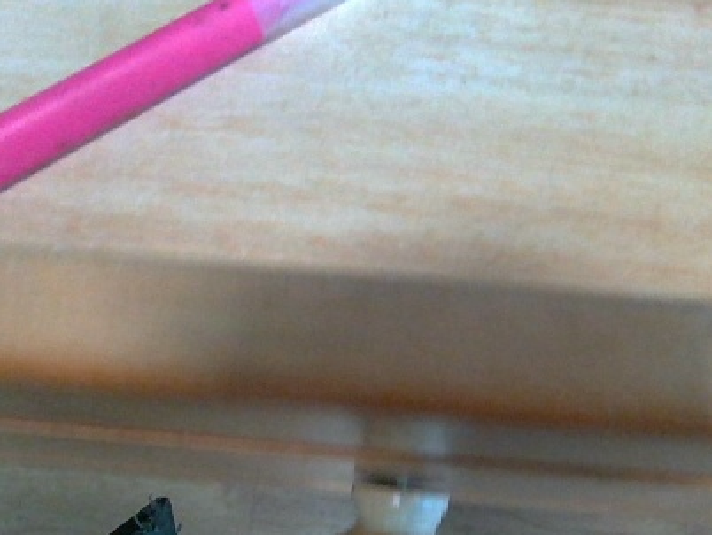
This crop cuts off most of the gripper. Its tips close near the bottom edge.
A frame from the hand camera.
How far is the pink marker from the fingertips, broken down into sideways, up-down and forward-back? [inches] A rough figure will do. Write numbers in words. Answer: Left by three inches, up by two inches, forward by five inches
